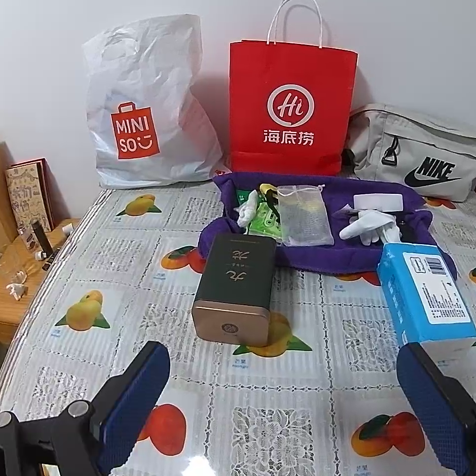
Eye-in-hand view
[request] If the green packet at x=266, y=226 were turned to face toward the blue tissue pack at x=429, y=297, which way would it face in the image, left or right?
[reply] right
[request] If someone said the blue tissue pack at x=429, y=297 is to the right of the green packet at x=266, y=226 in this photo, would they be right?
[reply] yes
